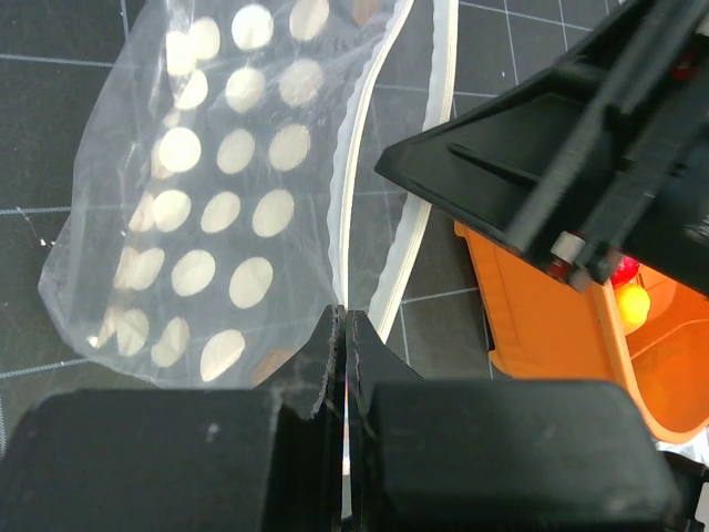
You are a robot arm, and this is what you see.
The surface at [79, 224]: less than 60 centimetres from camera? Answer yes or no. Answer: yes
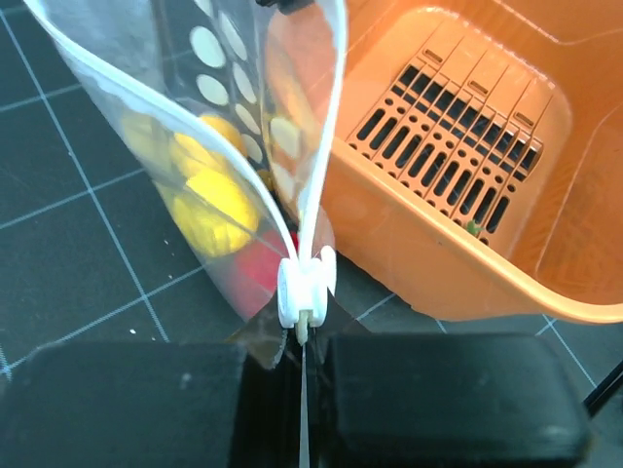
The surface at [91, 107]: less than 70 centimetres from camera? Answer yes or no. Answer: yes
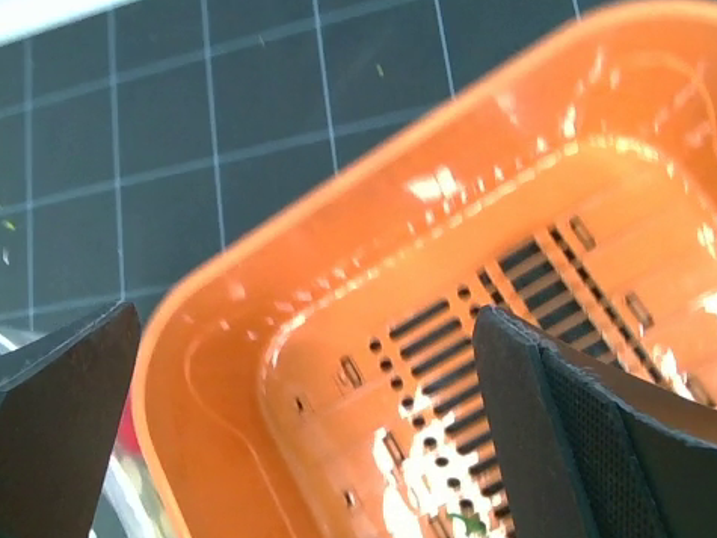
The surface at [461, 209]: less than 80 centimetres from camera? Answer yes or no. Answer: yes
